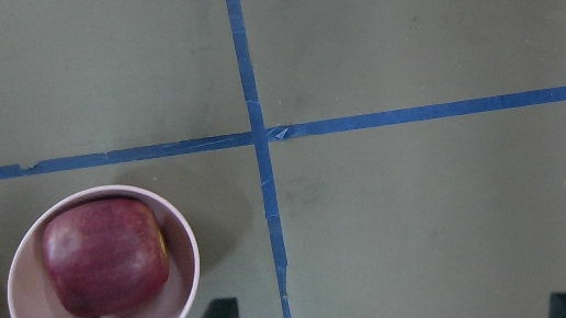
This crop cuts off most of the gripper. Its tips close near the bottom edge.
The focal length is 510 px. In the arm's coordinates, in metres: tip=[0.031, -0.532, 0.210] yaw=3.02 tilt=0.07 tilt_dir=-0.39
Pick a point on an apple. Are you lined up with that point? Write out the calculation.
Apple: pixel (105, 257)
Where the gripper would land: (391, 179)
Error right in the picture ≈ -0.192 m
Error up in the picture ≈ -0.043 m
Picture right, in the arm's axes = (cos(yaw), sin(yaw)) = (cos(3.02), sin(3.02)) = (-0.993, 0.121)
Picture up, in the arm's axes = (-sin(yaw), cos(yaw)) = (-0.121, -0.993)
Move = error right * picture right + error up * picture up = -0.192 * (-0.993, 0.121) + (-0.043) * (-0.121, -0.993) = (0.196, 0.019) m
Goal = tip + move = (0.031, -0.532) + (0.196, 0.019) = (0.227, -0.513) m
Length of the move = sqrt(0.196^2 + 0.019^2) = 0.197 m
Lined up (within 0.02 m)? 0.197 >= 0.02, so no
